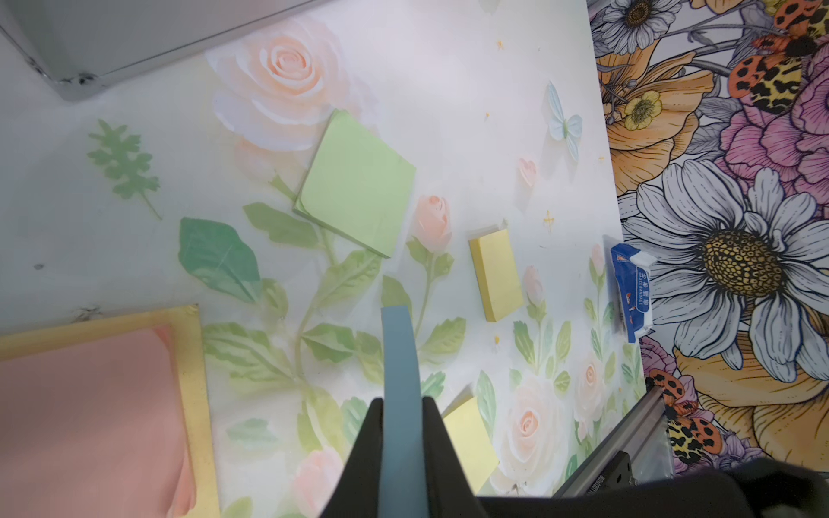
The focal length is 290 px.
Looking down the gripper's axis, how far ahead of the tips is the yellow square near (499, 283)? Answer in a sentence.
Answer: The forward offset of the yellow square near (499, 283) from the gripper's fingertips along the gripper's pointing direction is 0.182 metres.
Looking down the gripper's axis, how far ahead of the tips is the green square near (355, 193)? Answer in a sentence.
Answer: The forward offset of the green square near (355, 193) from the gripper's fingertips along the gripper's pointing direction is 0.147 metres.
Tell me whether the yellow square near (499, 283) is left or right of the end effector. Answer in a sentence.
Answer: The yellow square near (499, 283) is positioned to the gripper's right.
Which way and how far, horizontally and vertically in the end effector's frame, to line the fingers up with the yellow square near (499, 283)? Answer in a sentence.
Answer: In the end effector's frame, pointing the fingers straight at the yellow square near (499, 283) calls for a shift of 0.093 metres to the right and 0.070 metres down.
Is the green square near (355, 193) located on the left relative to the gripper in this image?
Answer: Yes.
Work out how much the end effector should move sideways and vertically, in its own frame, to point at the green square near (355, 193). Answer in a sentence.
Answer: To center the green square near (355, 193) on the tool axis, the gripper moves 0.037 metres to the left and 0.027 metres up.
